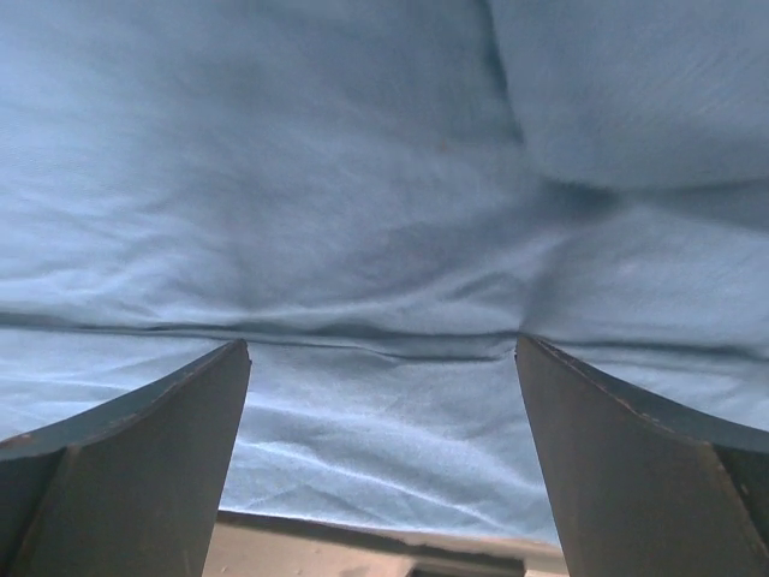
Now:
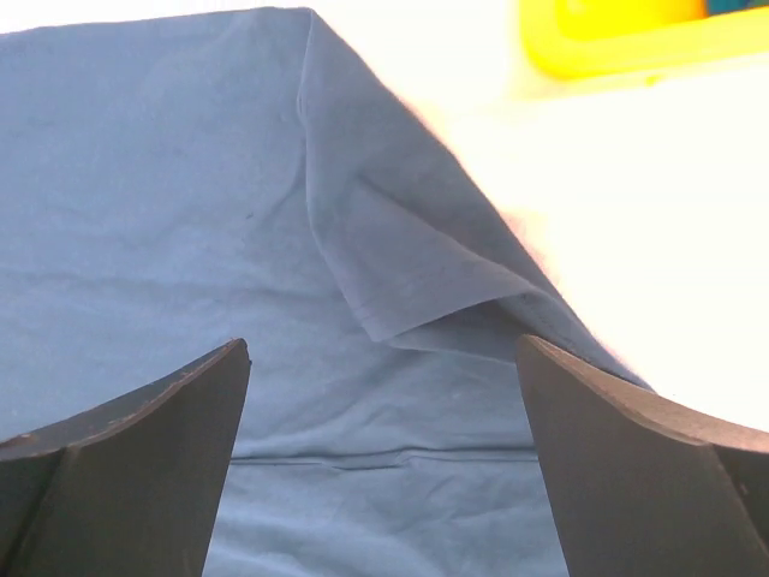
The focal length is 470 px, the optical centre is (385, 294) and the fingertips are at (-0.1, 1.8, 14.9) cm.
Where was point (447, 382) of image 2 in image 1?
[622, 249]
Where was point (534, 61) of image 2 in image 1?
out of view
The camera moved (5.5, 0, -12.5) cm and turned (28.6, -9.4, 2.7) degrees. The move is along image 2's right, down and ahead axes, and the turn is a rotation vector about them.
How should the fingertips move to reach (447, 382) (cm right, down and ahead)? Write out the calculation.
In image 1: (622, 249)
Lens distortion: small
Corrected for the turn = (622, 249) rotated by (-28.6, 9.4, -2.7) degrees = (758, 488)
Disparity in x = 758 − 447 = 311 px
Pixels from centre = 758 − 385 = 373 px
Depth = (focal length × move right − pixels from centre × move ahead) / disparity = (470 × 5.5 − 373 × (-12.5)) / 311 = (2585 − (-4662.5)) / 311 = 7247.5 / 311 = 23.3 cm
Right of the camera = (x − centre x) × depth / focal length = (447 − 385) × 23.3 / 470 = 3.1 cm
Down from the camera = (y − centre y) × depth / focal length = (382 − 294) × 23.3 / 470 = 4.4 cm
Offset = (right, down, depth) − fingertips = (3.1, 4.4, 23.3) − (-0.1, 1.8, 14.9) = (3.2, 2.6, 8.4) cm
Would the fingertips close on that exact spot? no
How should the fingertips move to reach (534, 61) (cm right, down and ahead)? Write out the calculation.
In image 1: out of view, so can't triangulate
Depth by eye ≈ 15.1 cm
Right of the camera = (x − centre x) × depth / focal length = (534 − 385) × 15.1 / 470 = 4.8 cm
Down from the camera = (y − centre y) × depth / focal length = (61 − 294) × 15.1 / 470 = -7.5 cm
Offset = (right, down, depth) − fingertips = (4.8, -7.5, 15.1) − (-0.1, 1.8, 14.9) = (4.9, -9.3, 0.2) cm
Would the fingertips close on that exact spot? no
